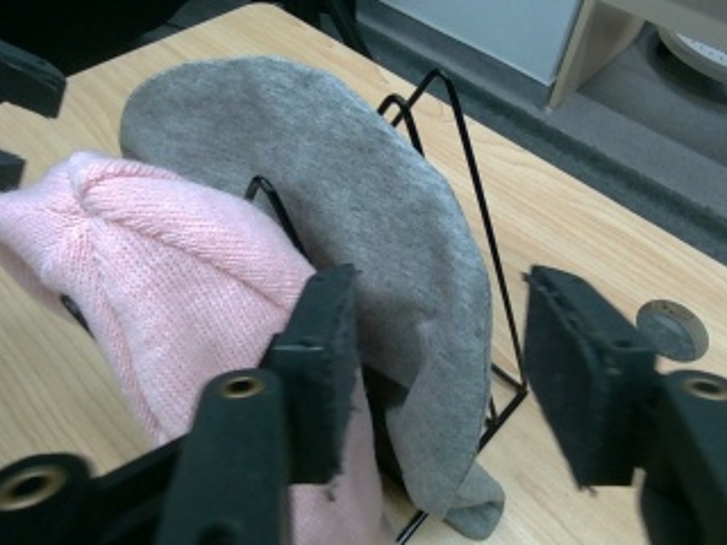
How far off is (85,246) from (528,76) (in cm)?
151.2

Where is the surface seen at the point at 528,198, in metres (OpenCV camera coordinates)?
(0.138, -0.061, 0.401)

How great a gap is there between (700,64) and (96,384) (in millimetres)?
1787

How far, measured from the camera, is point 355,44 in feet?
4.554

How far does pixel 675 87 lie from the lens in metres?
1.486

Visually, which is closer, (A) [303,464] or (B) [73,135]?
(A) [303,464]

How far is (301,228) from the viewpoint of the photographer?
0.598 ft

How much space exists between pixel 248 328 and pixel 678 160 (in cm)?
150.0

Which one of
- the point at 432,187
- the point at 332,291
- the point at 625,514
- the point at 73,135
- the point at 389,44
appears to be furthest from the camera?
the point at 389,44

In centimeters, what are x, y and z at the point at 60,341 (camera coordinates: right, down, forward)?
(-19.1, 4.4, 32.6)

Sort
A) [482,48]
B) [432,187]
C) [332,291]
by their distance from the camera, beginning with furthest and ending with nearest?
1. [482,48]
2. [432,187]
3. [332,291]

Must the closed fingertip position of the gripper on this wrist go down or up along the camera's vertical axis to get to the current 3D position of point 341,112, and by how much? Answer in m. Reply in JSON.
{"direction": "up", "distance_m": 0.057}

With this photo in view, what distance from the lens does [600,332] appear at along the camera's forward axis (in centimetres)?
7.3

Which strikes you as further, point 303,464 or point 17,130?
point 17,130

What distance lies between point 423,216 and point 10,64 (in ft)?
0.643

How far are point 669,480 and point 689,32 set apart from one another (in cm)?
136.4

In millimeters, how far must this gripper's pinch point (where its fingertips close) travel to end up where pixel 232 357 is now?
62

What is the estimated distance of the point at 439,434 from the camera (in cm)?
16.3

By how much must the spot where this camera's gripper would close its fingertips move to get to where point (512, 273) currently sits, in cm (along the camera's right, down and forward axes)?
(9.3, -0.6, 24.6)

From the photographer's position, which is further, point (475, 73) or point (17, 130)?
point (475, 73)

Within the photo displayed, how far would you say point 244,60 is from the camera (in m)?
0.170

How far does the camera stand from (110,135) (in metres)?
0.441

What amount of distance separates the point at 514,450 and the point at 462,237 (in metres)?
0.188

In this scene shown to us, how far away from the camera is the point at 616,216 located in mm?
391

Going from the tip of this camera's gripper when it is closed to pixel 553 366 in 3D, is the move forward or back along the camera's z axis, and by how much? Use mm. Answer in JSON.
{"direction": "back", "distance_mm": 28}

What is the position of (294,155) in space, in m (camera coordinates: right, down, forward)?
(-0.023, -0.040, 0.173)

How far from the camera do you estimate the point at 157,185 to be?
13.4 cm
